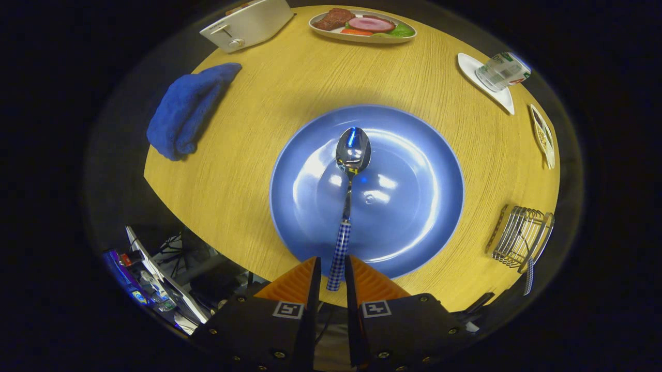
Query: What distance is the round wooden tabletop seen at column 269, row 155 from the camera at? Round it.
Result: The camera is 19cm from the round wooden tabletop seen at column 269, row 155.
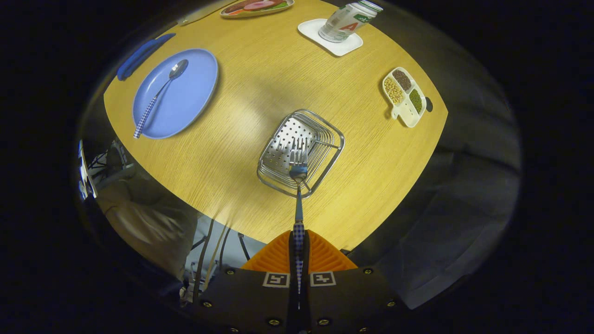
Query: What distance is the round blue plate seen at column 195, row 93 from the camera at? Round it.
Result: The camera is 18cm from the round blue plate seen at column 195, row 93.
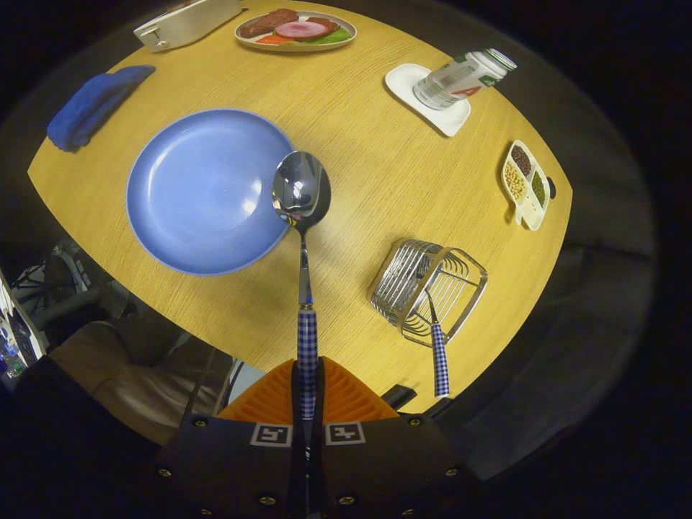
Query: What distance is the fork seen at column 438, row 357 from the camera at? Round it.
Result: The camera is 20cm from the fork seen at column 438, row 357.
